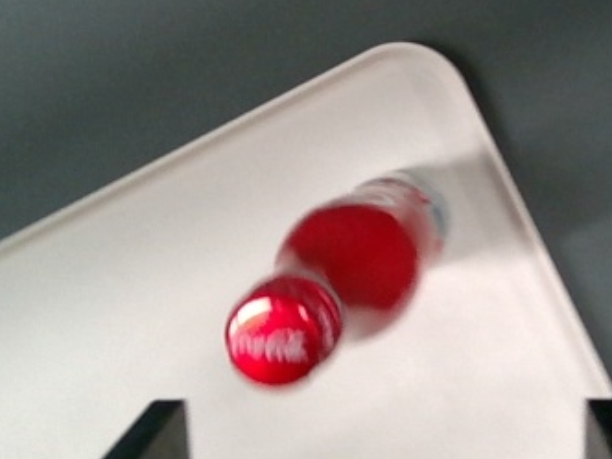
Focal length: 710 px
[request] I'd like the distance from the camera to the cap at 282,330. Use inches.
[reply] 7.6in from the camera.
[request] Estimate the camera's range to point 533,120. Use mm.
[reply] Maybe 330mm.
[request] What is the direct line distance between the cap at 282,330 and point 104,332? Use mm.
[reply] Looks like 236mm.
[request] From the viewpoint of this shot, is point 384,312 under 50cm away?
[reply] Yes.
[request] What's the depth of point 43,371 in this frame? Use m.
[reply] The camera is 0.419m from point 43,371.
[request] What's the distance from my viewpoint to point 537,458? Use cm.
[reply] About 35.4cm from the camera.
